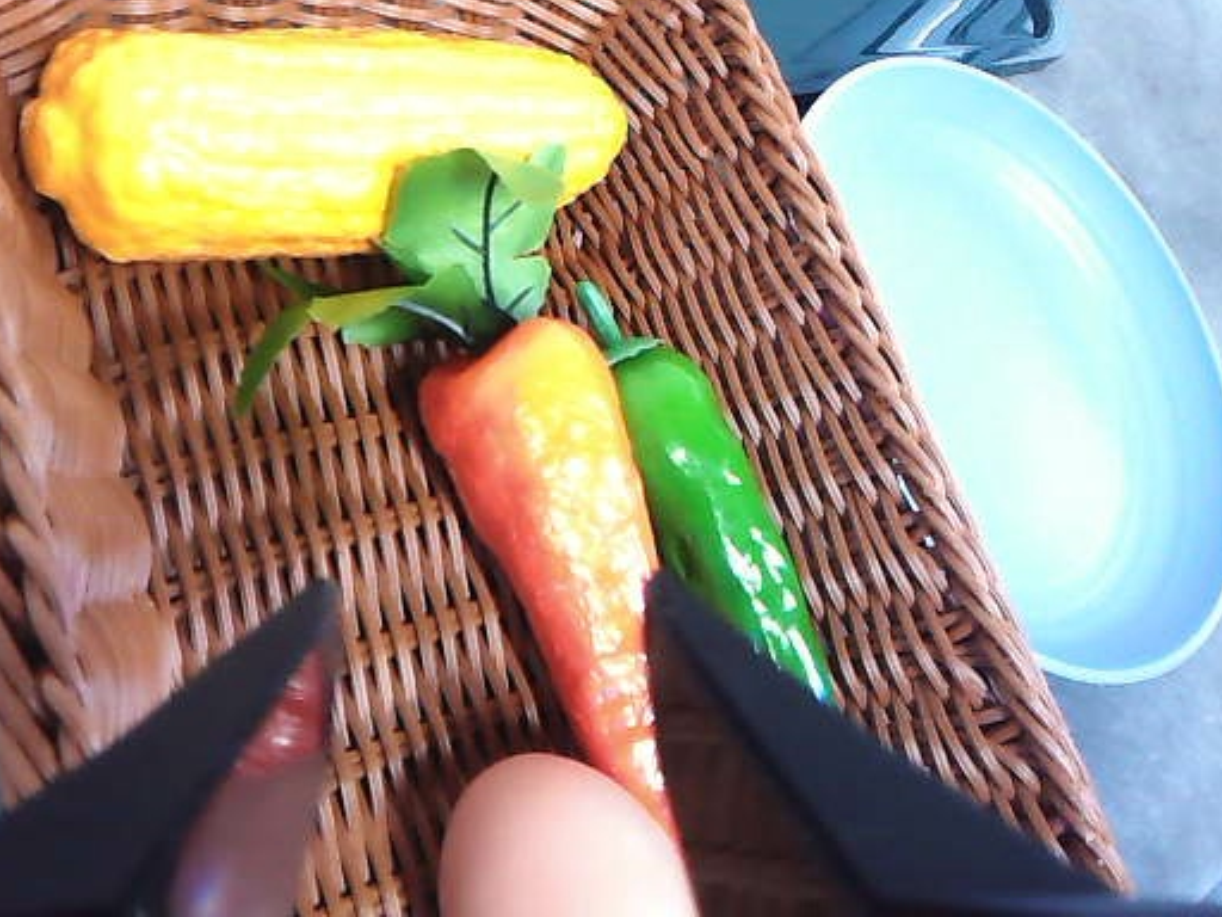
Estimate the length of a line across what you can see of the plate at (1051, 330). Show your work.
Actual span ≈ 20.6 cm
Edge pixels: (926, 57), (1193, 649)
Apparent span = √((1193 − 926)² + (649 − 57)²) = 649 px
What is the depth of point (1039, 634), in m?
0.327
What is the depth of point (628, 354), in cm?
24.3
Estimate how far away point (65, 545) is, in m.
0.158
